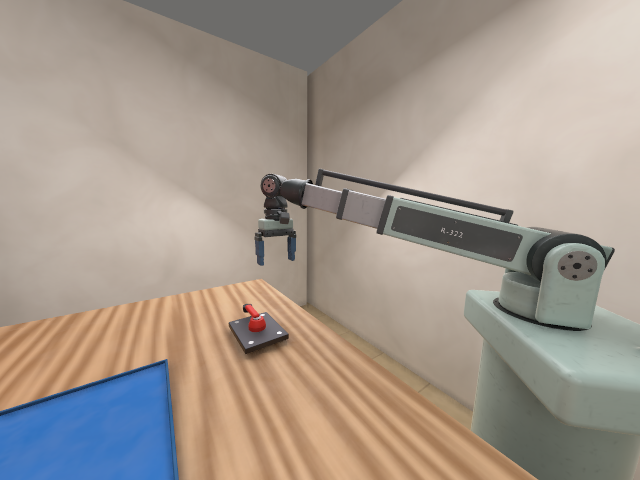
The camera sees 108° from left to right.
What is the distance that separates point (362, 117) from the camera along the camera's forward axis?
172.4 centimetres

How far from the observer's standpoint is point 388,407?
1.322 ft

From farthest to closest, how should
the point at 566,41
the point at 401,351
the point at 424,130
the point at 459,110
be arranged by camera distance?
the point at 401,351 → the point at 424,130 → the point at 459,110 → the point at 566,41

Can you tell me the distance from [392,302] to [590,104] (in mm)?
1309

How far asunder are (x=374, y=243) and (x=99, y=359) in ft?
5.003

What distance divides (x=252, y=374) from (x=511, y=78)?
1.475 meters

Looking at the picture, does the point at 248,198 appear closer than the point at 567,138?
No

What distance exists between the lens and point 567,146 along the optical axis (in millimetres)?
895

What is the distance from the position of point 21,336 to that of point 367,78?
6.773 feet

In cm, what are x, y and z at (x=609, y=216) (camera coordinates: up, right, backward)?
(8.3, 102.5, -82.7)

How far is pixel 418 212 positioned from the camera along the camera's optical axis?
533mm

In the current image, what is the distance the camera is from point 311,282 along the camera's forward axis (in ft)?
8.202

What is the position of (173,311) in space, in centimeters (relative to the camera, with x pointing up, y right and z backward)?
(-22.6, -46.3, -73.9)

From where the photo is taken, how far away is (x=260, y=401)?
0.412 m

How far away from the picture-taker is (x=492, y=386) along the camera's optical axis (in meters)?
0.548

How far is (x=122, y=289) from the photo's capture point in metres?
1.610

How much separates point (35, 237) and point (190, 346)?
156.7cm

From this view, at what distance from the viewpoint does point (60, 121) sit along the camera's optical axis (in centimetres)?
134.1

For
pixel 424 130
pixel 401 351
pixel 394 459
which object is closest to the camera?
pixel 394 459

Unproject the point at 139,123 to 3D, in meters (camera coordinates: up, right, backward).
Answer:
(0.768, -1.190, -1.540)

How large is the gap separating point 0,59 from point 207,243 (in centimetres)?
138.1

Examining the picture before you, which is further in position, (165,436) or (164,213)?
(164,213)
